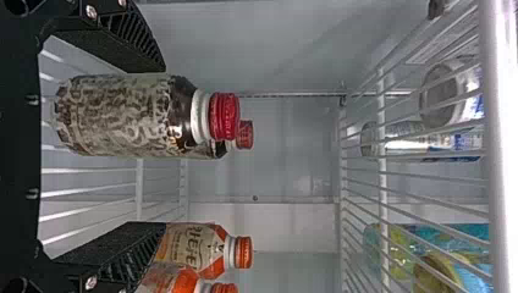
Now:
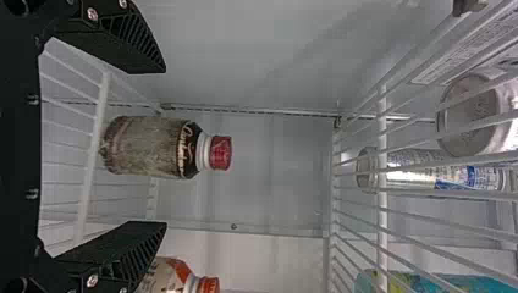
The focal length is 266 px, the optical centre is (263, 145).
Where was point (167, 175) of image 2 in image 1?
[200, 156]
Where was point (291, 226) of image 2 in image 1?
[306, 195]
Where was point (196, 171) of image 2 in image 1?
[225, 151]
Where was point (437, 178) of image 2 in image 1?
[429, 145]
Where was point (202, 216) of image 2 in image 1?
[228, 191]
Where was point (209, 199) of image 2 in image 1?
[232, 176]
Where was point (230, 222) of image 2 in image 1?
[252, 195]
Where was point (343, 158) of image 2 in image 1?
[349, 132]
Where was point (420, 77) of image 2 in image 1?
[413, 59]
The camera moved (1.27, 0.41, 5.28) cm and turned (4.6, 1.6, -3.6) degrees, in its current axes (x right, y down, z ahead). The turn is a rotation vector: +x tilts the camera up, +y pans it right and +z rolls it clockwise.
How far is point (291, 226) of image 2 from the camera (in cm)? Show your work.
In image 1: (306, 195)
Lens distortion: small
With the camera's turn undone = (306, 195) rotated by (-4.6, -1.6, 3.6) degrees = (295, 220)
Shift in y = 220 - 226 = -6 px, too small to triangulate
Estimated depth ≈ 42.2 cm
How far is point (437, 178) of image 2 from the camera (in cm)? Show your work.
In image 1: (429, 145)
Lens distortion: small
With the camera's turn undone = (429, 145) rotated by (-4.6, -1.6, 3.6) degrees = (419, 176)
Shift in x = 419 - 437 = -18 px
Pixels from centre = 419 - 263 = 156 px
Depth = (focal length · move right - pixels from centre · move ahead) / shift = (266 · 1.27 - 156 · 5.28) / (-18) = (337.82 - 823.68) / (-18) = -485.86 / (-18) = 27.0 cm
